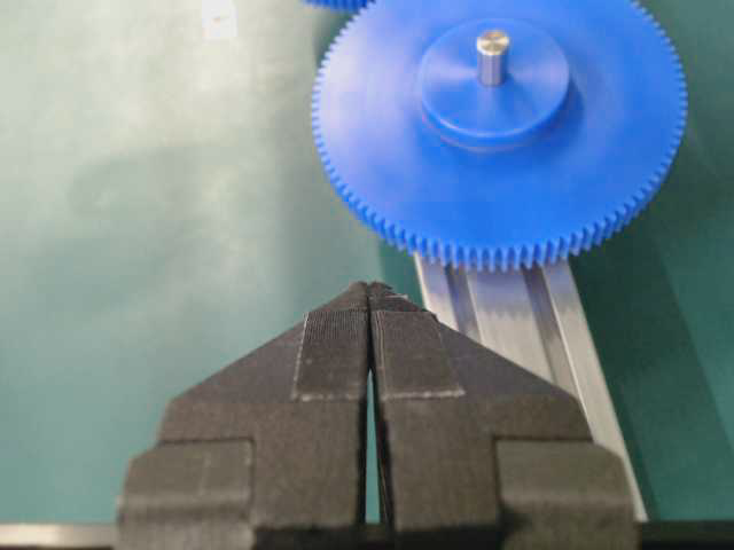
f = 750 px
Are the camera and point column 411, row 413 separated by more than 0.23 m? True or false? false
